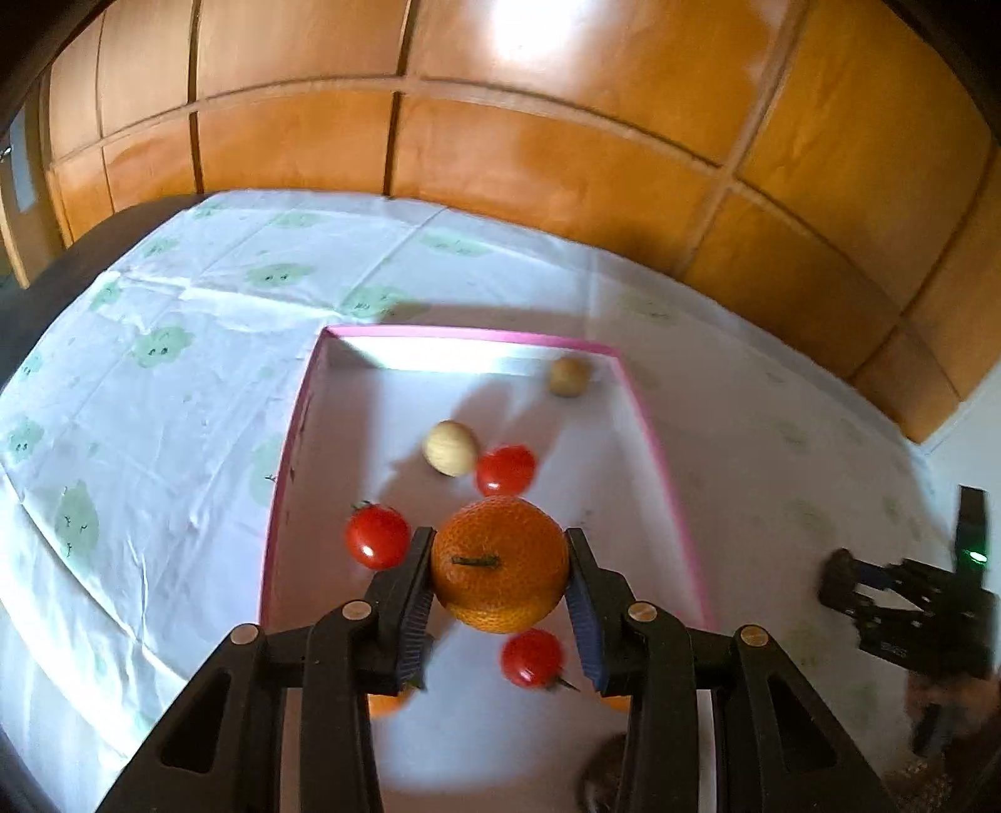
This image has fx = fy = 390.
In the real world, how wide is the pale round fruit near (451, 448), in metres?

Something like 0.027 metres.

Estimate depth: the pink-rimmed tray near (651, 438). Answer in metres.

Approximately 0.201 metres.

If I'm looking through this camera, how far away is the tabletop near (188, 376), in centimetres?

19.7 centimetres from the camera.

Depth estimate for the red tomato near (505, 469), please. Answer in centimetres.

The camera is 17.7 centimetres from the red tomato near (505, 469).

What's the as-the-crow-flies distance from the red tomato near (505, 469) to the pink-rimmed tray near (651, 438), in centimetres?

Just about 8.6 centimetres.

